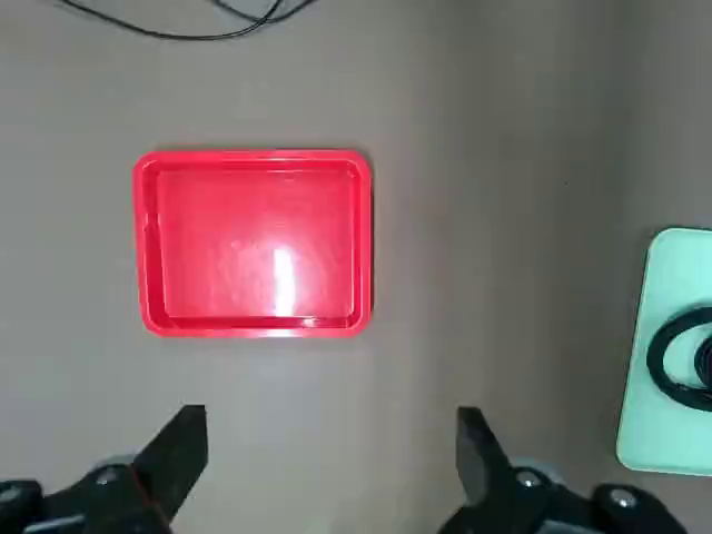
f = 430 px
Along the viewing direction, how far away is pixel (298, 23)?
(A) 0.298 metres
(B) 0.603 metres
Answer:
B
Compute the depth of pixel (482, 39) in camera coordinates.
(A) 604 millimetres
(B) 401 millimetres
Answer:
A
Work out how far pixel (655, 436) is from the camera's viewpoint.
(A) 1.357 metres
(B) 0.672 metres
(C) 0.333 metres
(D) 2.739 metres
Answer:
B
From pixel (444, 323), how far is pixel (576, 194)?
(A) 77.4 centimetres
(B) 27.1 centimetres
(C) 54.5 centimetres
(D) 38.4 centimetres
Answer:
B
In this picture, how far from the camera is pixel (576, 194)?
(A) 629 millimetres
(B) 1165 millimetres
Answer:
A
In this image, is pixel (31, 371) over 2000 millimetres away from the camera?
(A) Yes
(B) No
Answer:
B
